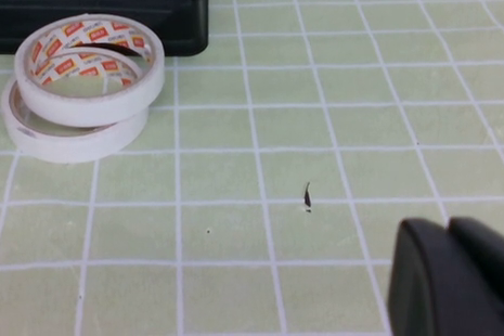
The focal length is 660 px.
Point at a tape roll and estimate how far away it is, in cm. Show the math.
Pixel: (36, 65)
Edges: (14, 70), (164, 70)
Span in pixels = 164 - 14 = 150 px
Physical span ≈ 9.2 cm
Distance from the camera = focal length · physical span / span in pixels = 660 · 9.2 / 150 = 40.5 cm
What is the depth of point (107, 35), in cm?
45.4
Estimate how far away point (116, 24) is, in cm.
44.9
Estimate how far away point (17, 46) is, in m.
0.471
